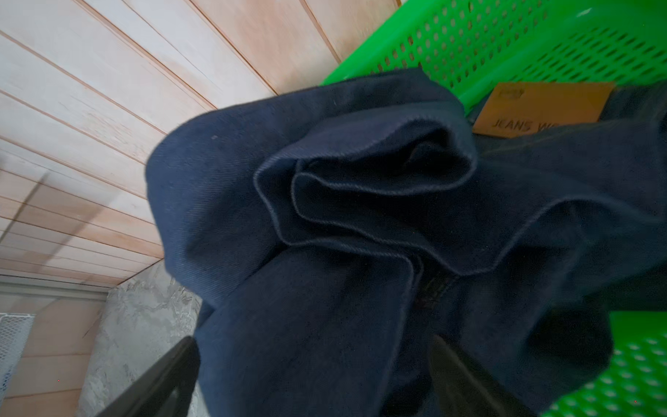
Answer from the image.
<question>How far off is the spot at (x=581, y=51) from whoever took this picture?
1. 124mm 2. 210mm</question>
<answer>2</answer>
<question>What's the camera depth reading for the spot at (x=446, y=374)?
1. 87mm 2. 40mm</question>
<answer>1</answer>
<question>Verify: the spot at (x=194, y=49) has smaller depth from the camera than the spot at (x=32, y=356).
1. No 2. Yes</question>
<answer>2</answer>
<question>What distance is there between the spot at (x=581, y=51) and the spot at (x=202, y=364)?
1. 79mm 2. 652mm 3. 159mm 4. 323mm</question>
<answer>4</answer>
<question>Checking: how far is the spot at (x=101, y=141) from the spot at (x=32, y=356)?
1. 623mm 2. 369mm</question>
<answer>1</answer>
